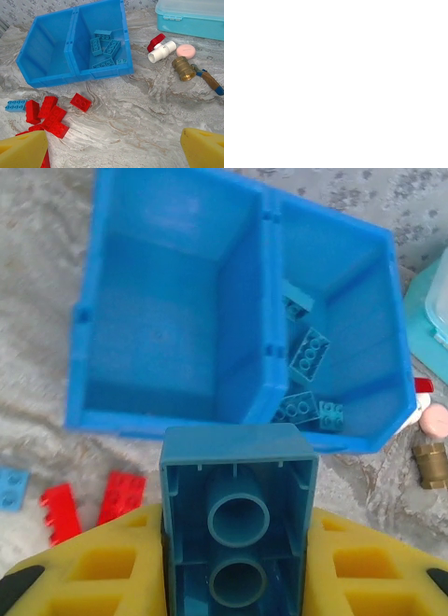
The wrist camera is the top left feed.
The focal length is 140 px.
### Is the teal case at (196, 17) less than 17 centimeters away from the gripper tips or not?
No

